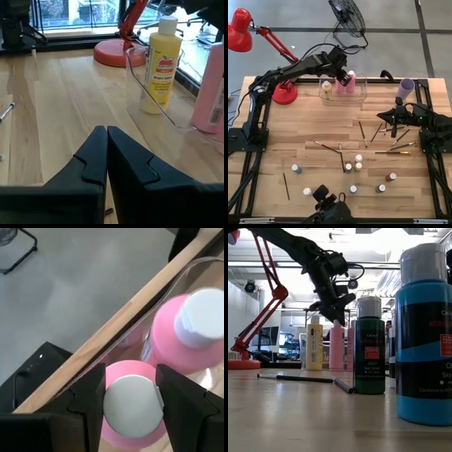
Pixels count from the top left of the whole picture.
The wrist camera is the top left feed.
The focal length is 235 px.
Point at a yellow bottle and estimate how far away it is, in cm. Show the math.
Location: (162, 65)
Edge pixels: (152, 114), (170, 15)
Size in the image = sqrt((170 - 152)^2 + (114 - 15)^2) = 101 px
Real size: about 16.7 cm
Distance = focal length * real size / size in the image = 235 * 16.7 / 101 = 38.9 cm
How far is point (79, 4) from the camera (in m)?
3.390
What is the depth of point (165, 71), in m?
0.374
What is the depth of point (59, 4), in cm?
335.7
